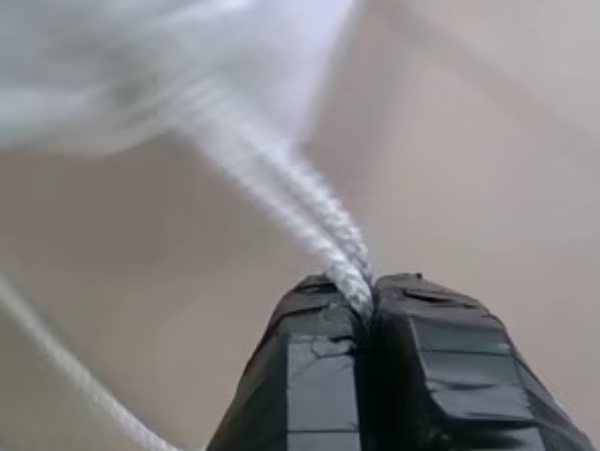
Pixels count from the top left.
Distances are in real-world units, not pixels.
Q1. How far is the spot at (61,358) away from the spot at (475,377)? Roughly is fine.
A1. 3 in.

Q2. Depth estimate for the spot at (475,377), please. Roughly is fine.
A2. 3 in.

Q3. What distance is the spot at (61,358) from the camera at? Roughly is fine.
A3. 5 in.

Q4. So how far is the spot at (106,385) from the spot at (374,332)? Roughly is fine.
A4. 2 in.

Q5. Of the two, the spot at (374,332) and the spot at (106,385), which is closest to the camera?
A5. The spot at (374,332).

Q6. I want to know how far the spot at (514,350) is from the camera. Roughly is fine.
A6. 3 in.

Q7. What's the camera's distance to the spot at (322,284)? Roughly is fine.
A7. 4 in.

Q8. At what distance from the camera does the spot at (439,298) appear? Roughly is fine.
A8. 3 in.

